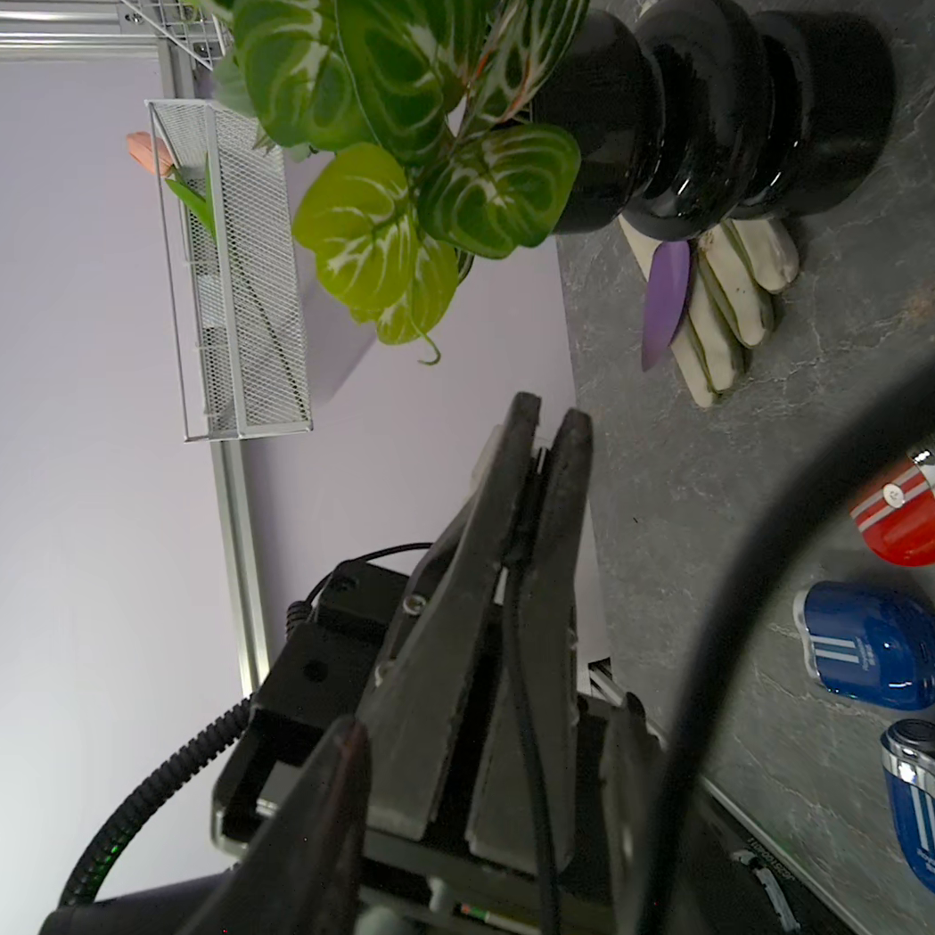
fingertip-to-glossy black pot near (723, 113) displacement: right 10.1 centimetres, up 8.0 centimetres, forward 22.1 centimetres
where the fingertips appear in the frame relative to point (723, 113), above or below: below
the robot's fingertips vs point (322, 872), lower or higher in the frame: higher
